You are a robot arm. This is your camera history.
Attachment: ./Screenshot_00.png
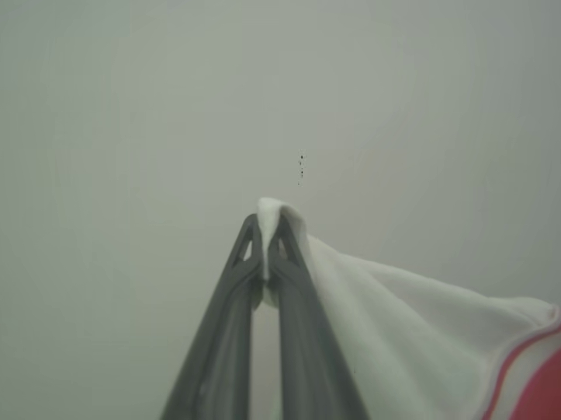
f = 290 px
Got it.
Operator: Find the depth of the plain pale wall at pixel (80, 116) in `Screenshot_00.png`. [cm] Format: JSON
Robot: {"result_cm": 39.4}
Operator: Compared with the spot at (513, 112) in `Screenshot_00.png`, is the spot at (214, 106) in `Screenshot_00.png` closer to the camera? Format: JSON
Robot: {"result": true}
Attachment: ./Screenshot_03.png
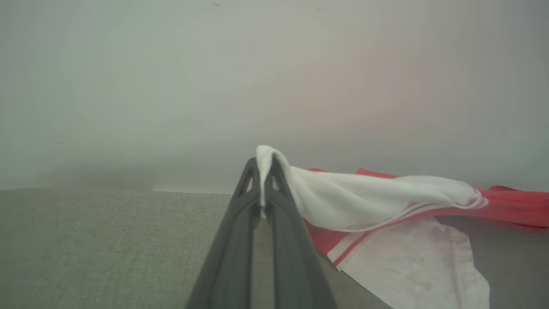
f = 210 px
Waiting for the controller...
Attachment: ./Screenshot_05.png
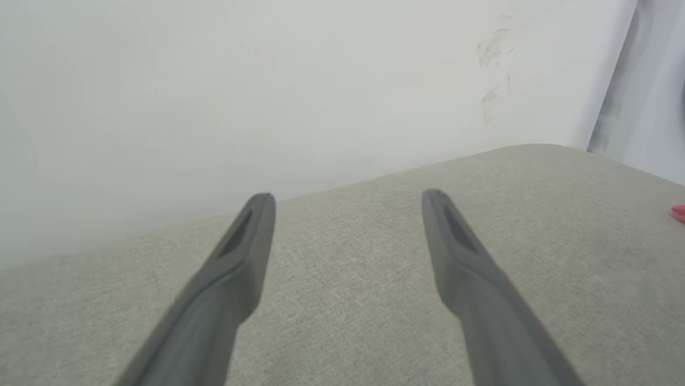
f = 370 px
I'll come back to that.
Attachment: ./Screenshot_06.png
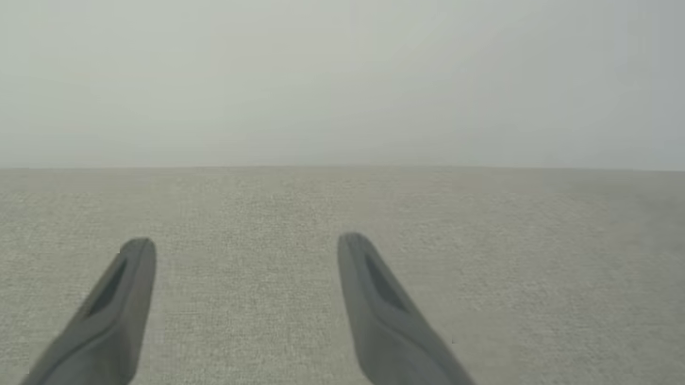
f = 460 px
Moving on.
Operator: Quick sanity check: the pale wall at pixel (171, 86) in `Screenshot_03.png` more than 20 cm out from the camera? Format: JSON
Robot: {"result": true}
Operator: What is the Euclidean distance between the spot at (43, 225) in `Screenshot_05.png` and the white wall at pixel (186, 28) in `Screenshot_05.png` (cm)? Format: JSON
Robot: {"result_cm": 25.8}
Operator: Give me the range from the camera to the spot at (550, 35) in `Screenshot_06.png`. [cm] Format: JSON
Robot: {"result_cm": 63.2}
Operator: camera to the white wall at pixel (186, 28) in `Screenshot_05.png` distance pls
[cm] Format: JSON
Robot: {"result_cm": 39.4}
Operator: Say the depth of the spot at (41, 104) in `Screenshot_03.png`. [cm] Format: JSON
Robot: {"result_cm": 34.3}
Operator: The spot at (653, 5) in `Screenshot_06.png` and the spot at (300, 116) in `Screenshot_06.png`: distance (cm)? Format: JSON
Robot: {"result_cm": 46.3}
